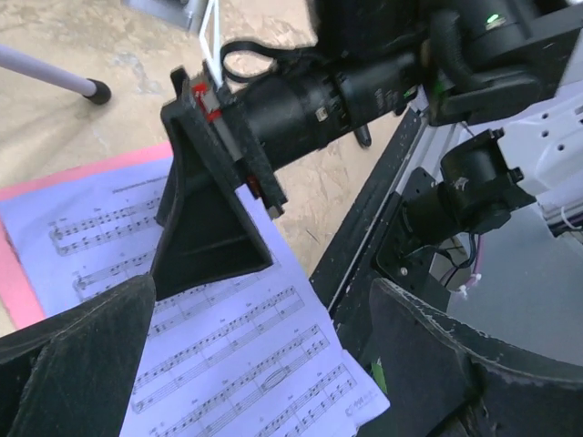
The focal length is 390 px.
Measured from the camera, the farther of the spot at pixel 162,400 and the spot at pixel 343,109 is the spot at pixel 162,400.
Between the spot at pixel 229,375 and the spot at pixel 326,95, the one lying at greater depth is the spot at pixel 229,375.
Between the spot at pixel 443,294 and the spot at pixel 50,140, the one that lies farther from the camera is the spot at pixel 443,294.
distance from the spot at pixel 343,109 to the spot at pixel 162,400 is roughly 9 in
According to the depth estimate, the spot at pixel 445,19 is 8 in from the camera.
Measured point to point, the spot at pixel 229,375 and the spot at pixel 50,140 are 9 in apart.
